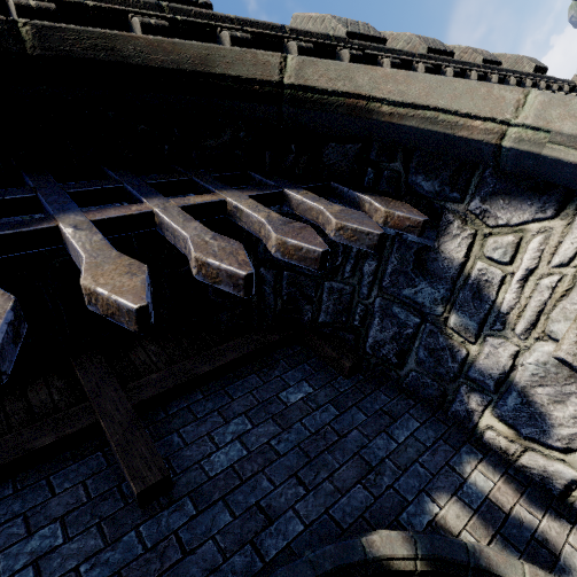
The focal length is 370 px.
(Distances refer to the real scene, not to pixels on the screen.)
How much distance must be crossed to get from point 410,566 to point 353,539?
1.24 ft

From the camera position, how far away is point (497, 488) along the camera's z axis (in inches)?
115

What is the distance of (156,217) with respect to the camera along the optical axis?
2285mm

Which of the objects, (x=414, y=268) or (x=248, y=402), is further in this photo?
(x=248, y=402)

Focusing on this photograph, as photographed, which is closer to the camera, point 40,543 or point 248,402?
point 40,543

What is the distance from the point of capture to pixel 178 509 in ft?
8.64

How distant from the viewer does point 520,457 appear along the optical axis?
3.03 metres

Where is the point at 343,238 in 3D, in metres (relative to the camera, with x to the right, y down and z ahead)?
(0.37, -0.33, 2.42)

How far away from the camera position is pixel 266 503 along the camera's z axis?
2708 millimetres

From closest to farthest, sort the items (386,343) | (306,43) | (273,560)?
1. (273,560)
2. (386,343)
3. (306,43)

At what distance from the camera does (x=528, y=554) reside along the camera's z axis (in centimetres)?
250

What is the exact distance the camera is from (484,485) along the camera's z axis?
292 cm

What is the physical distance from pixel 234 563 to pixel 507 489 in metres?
2.24

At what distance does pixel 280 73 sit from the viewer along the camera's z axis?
2.72m

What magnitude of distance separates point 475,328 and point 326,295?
145 centimetres

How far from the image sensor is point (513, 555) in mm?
2485

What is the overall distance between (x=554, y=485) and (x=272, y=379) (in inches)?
103

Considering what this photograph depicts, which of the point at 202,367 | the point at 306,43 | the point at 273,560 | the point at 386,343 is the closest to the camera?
the point at 273,560

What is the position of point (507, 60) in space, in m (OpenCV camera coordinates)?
(8.38, -8.67, 13.77)

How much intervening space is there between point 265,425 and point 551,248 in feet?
8.71

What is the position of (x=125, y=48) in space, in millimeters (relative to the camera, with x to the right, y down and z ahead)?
(-1068, -1585, 2550)

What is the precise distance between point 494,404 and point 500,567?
126 centimetres

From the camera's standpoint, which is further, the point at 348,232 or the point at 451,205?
the point at 451,205
